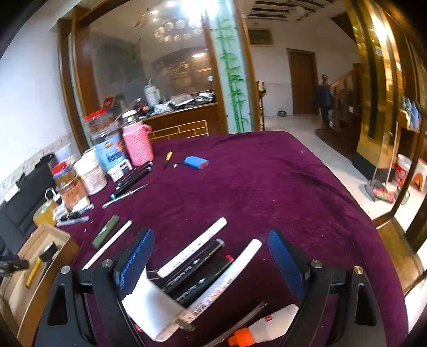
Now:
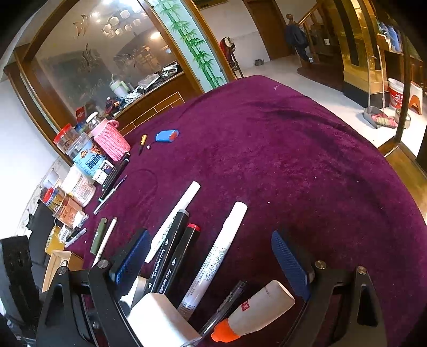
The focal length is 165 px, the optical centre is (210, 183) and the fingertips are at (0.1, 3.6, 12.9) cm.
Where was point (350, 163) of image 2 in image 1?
[350, 229]
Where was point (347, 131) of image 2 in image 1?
[352, 204]
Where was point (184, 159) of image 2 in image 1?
[214, 191]
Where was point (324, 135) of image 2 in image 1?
[334, 204]
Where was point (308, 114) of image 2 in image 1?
[326, 184]
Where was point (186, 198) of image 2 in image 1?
[214, 228]
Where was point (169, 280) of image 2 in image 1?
[192, 293]
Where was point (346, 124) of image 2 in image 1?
[353, 198]
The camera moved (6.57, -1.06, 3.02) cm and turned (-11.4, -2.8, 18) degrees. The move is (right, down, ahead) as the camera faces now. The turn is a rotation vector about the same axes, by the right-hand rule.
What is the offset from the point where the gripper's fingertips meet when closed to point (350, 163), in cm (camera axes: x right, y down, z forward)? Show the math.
Same point in image 1: (350, 229)
Lens distortion: too large to triangulate
Depth by eye ≈ 13.7 cm
Right of the camera ≈ 16.1 cm
Down from the camera ≈ -2.3 cm
From the fingertips = (right, down, depth) - fingertips = (16.1, -2.3, 13.7) - (0.1, 3.6, 12.9) = (16.0, -5.9, 0.8) cm
Would the fingertips close on that exact spot? no
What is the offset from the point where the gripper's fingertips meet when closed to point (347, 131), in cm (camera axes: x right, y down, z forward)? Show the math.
Same point in image 1: (352, 204)
Lens distortion: too large to triangulate
Depth by eye ≈ 16.2 cm
Right of the camera ≈ 19.1 cm
Down from the camera ≈ -7.3 cm
From the fingertips = (right, down, depth) - fingertips = (19.1, -7.3, 16.2) - (0.1, 3.6, 12.9) = (19.0, -10.9, 3.3) cm
Would the fingertips close on that exact spot? no
